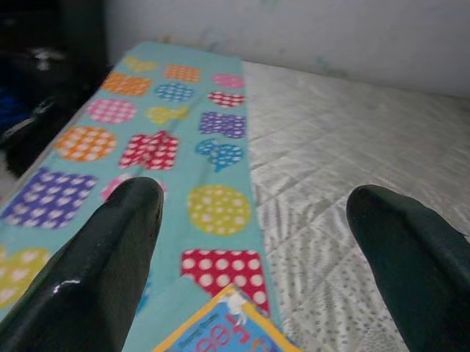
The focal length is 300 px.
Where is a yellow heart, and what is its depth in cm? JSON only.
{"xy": [158, 114], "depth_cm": 83.8}
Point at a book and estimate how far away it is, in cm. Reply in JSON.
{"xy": [229, 324], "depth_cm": 41.1}
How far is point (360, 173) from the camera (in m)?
0.791
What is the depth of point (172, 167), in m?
0.666
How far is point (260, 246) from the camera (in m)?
0.538
